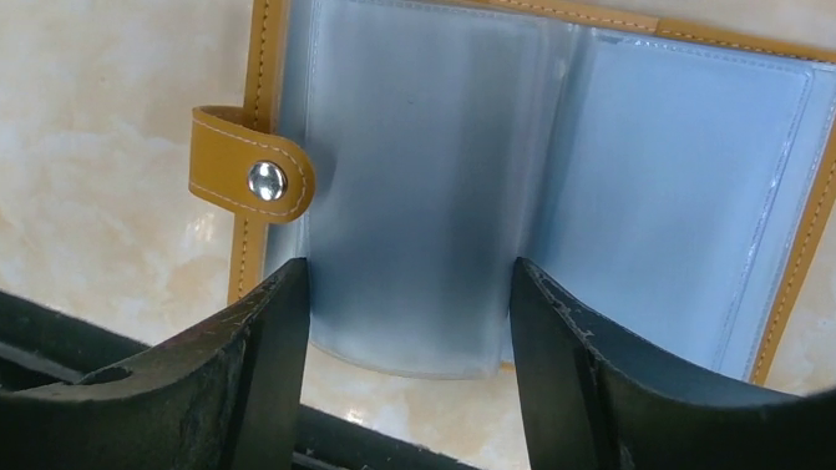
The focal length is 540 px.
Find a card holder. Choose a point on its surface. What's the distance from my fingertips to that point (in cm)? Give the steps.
Where the fingertips would meet: pixel (413, 270), depth ≈ 14.9 cm
Card holder: pixel (546, 155), depth ≈ 14.1 cm
Forward = object depth - fingertip depth = 14.1 - 14.9 = -0.8 cm
Right of the fingertips ≈ 3.5 cm
Down from the fingertips ≈ -3.1 cm
Straight-line distance = sqrt(forward^2 + right^2 + down^2) = sqrt((-0.8)^2 + 3.5^2 + (-3.1)^2) = 4.7 cm
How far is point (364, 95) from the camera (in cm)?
13.8
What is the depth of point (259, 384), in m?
0.09
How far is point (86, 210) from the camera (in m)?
0.17
